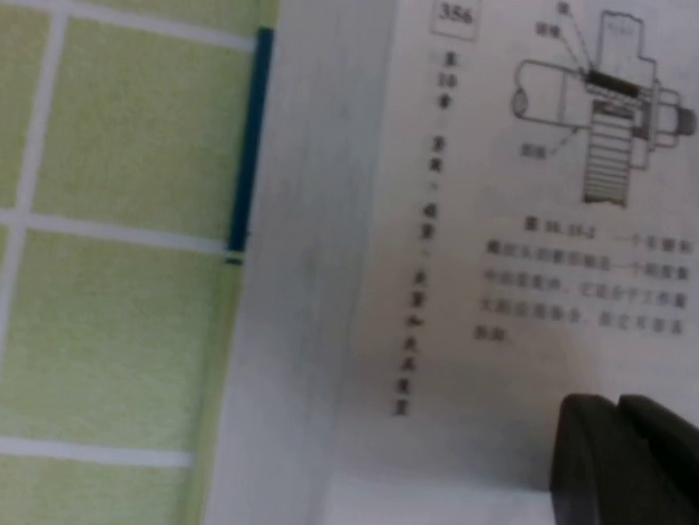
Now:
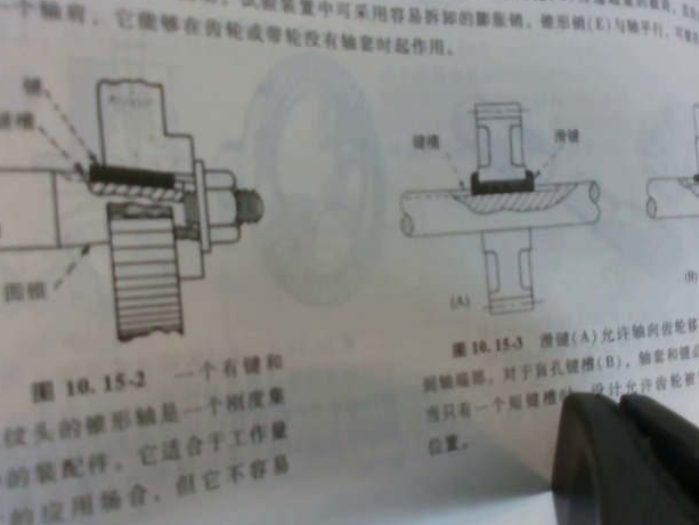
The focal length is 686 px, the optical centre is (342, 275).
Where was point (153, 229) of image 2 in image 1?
[618, 125]
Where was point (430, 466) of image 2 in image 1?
out of view
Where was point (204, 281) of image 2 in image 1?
[646, 172]
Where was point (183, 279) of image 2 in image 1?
[632, 167]
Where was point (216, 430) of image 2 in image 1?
[634, 286]
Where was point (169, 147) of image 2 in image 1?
[639, 67]
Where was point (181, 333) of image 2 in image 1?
[623, 207]
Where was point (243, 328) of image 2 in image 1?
[666, 216]
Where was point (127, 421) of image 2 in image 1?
[577, 260]
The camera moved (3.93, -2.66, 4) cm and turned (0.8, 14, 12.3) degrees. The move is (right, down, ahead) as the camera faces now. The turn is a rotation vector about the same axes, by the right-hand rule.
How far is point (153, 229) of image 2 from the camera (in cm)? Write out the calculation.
Match in image 1: (618, 125)
Lens distortion: small
With the camera's turn undone = (618, 125) rotated by (-0.8, -14, -12.3) degrees = (404, 109)
Parallax in x = 404 − 153 = 251 px
Pixels from centre = 404 − 342 = 62 px
Depth = (focal length × move right − pixels from centre × move ahead) ÷ parallax = (686 × 3.93 − 62 × 4) ÷ 251 = (2695.98 − 248) ÷ 251 = 2447.98 ÷ 251 = 9.8 cm
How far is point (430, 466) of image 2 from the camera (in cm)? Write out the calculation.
Match in image 1: out of view, so can't triangulate
Estimated depth ≈ 11.3 cm
